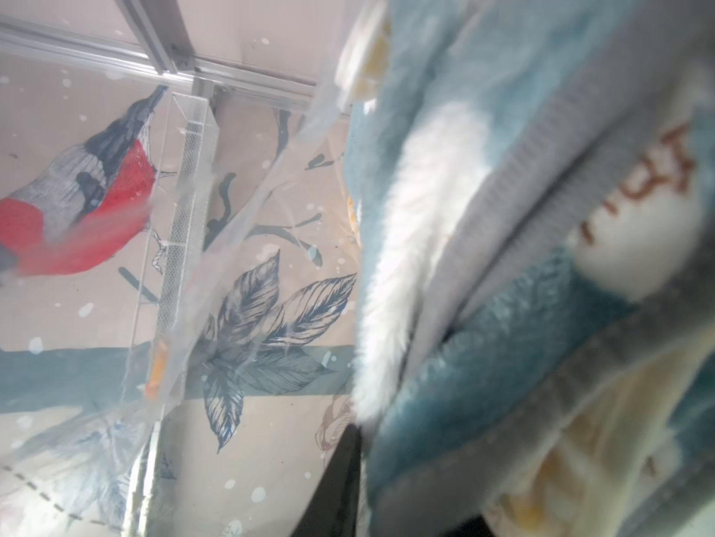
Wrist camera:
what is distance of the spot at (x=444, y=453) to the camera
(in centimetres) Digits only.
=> 7.0
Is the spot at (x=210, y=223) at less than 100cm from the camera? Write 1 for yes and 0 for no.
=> 1
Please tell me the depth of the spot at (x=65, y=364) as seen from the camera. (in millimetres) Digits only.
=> 521
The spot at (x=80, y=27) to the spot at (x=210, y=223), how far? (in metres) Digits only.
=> 0.348
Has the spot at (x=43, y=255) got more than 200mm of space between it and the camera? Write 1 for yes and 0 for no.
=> 1
